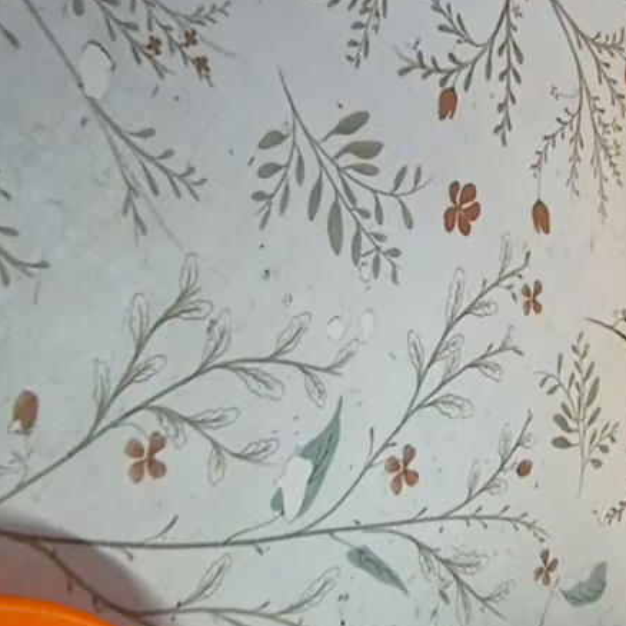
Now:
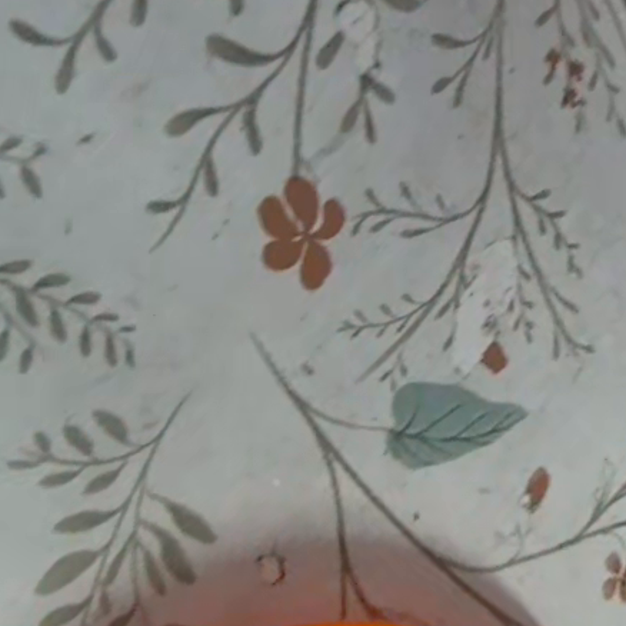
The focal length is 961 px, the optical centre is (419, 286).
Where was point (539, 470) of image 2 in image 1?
[23, 395]
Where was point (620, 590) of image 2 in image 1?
[149, 469]
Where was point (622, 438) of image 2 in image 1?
[107, 335]
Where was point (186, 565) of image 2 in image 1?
out of view
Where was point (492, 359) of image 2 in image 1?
out of view
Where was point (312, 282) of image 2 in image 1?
out of view
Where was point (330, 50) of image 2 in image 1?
out of view
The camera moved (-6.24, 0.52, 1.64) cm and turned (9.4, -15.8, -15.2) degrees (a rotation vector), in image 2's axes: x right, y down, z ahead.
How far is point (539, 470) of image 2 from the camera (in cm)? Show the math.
Match in image 1: (23, 395)
Lens distortion: small, but non-square pixels can throw off triangulation
Depth by eye ≈ 21.3 cm
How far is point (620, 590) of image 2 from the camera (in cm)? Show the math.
Match in image 1: (149, 469)
Lens distortion: small, but non-square pixels can throw off triangulation
Depth by eye ≈ 22.5 cm
